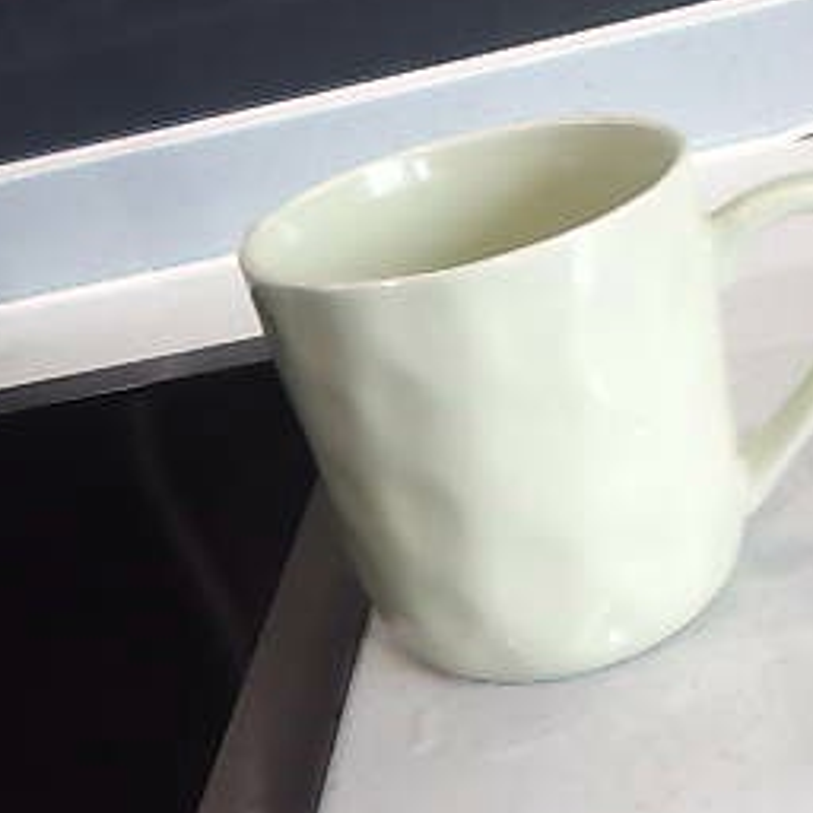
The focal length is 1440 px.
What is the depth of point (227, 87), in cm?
58.8
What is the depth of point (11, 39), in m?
0.58
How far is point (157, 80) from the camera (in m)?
0.59
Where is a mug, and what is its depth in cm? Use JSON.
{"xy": [487, 306], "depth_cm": 24.9}
